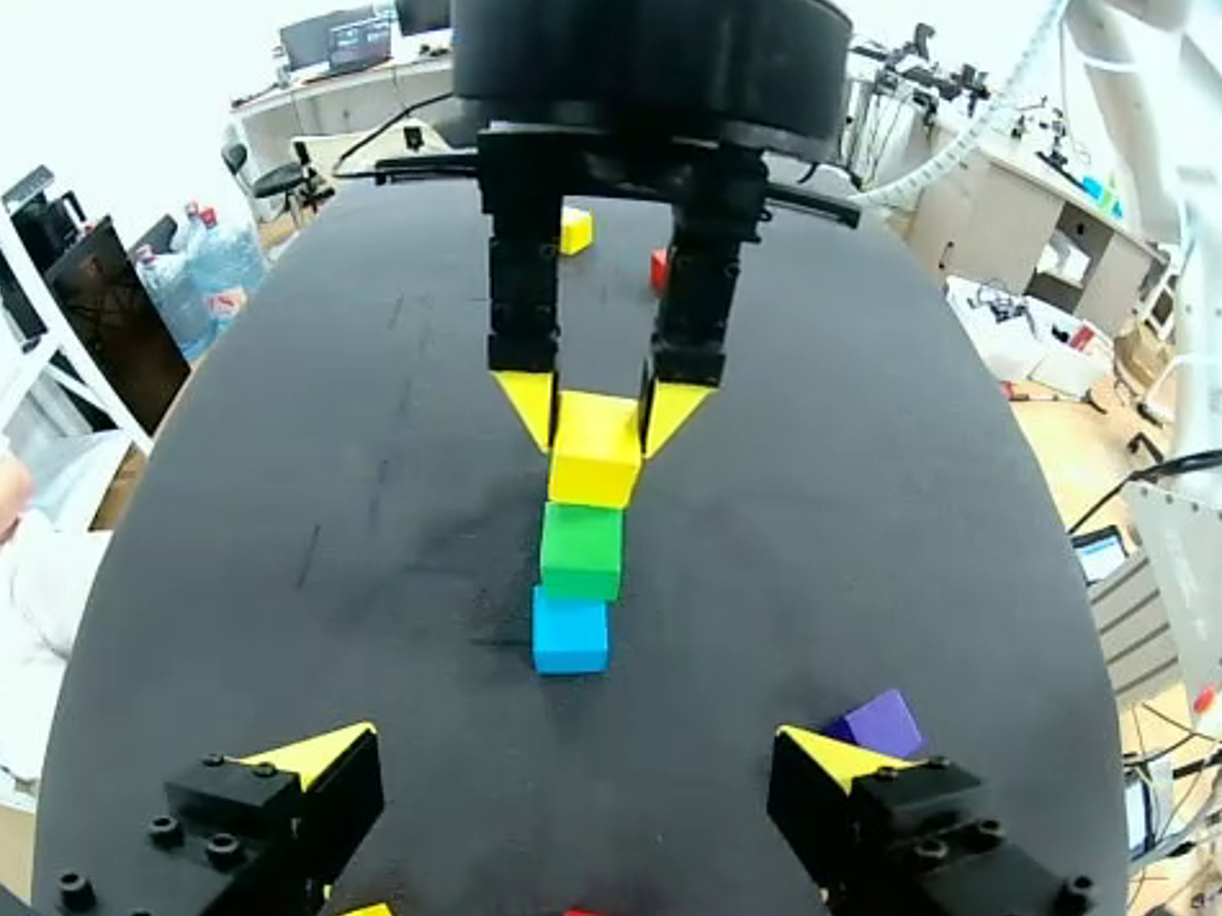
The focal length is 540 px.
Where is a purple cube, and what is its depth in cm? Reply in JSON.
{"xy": [883, 729], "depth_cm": 18.9}
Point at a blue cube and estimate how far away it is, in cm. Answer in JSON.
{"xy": [567, 626], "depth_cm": 21.8}
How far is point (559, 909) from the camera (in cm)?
18.4
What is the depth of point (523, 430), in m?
0.315
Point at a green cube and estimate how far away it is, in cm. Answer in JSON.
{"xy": [580, 536], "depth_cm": 20.7}
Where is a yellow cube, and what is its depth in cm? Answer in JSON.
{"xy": [595, 441], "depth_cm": 18.7}
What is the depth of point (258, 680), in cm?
23.5
